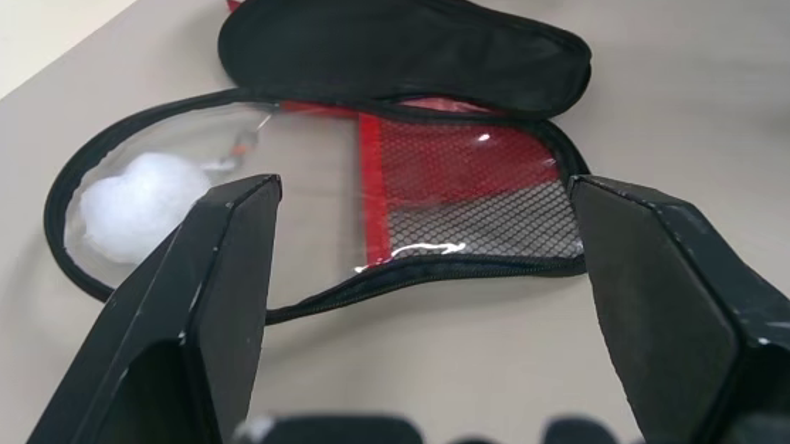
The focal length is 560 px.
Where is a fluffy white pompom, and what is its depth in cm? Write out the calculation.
Pixel: (131, 210)
Opposite edges: (93, 245), (182, 157)
Apparent size = √((182 − 93)² + (245 − 157)²) = 125 px
True size ≈ 5.8 cm
Distance = focal length × true size ÷ apparent size = 560 × 5.8 ÷ 125 = 26.0 cm
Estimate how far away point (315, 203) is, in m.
0.298
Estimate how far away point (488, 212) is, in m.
0.278
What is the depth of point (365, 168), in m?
0.309
